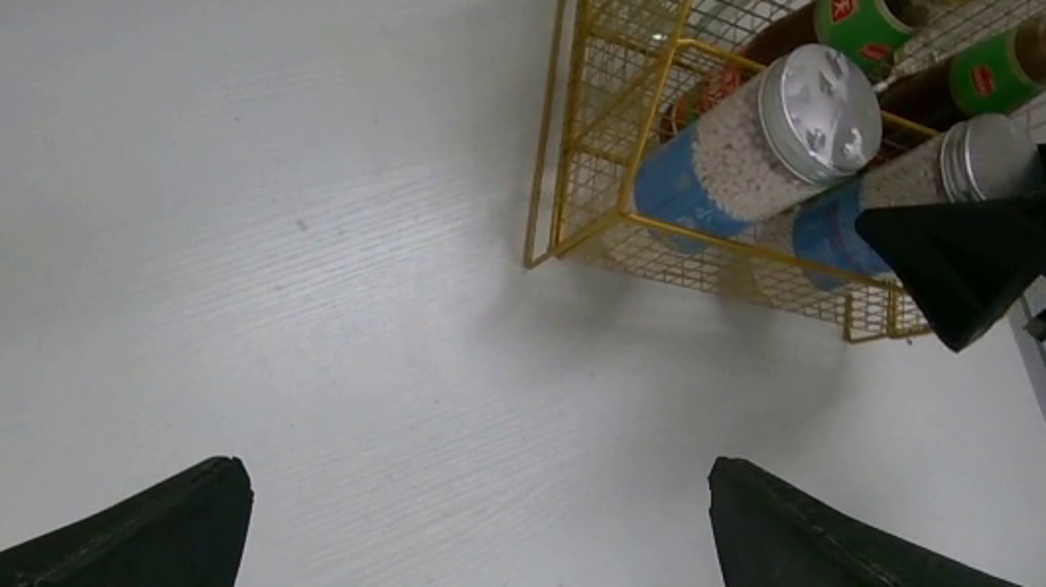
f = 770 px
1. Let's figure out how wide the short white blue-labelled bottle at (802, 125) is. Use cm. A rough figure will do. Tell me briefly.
roughly 5 cm
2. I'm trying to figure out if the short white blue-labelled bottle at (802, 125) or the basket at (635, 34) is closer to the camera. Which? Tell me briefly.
Going with the short white blue-labelled bottle.
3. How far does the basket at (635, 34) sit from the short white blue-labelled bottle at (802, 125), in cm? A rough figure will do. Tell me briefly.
Looks like 19 cm.
